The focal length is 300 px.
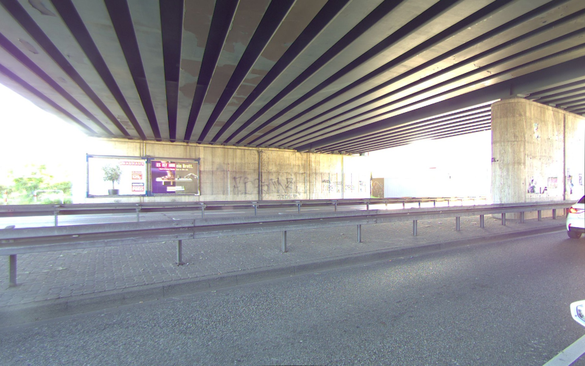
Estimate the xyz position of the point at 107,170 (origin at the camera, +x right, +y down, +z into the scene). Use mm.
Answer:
(-13466, -981, 21524)

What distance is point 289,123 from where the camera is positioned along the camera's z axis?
18525 mm

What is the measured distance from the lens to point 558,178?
46.2 ft

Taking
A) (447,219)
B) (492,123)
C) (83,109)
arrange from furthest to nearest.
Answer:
1. (83,109)
2. (492,123)
3. (447,219)

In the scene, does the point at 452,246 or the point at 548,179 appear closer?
the point at 452,246

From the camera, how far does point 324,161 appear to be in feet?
103

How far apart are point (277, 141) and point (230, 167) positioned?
4834 millimetres

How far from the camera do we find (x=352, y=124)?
764 inches

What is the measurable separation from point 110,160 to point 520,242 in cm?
2384

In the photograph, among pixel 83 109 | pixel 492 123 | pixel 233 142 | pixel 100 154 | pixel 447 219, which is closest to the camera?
pixel 447 219

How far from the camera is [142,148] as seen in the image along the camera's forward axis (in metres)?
22.8

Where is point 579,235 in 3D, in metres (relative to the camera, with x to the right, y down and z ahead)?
(8.60, 1.44, 9.04)

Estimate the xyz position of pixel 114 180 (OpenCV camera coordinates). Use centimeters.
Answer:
(-1307, -34, 2175)

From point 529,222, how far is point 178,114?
650 inches

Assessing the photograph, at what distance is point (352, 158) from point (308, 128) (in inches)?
535

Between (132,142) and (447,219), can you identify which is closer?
(447,219)

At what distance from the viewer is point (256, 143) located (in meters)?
30.2

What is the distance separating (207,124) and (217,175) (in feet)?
14.9

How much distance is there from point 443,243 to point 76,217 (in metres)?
14.9

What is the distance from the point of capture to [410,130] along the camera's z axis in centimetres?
2202

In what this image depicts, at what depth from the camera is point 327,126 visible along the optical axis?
1992cm

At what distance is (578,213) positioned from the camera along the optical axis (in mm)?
8430

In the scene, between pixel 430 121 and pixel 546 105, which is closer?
pixel 546 105
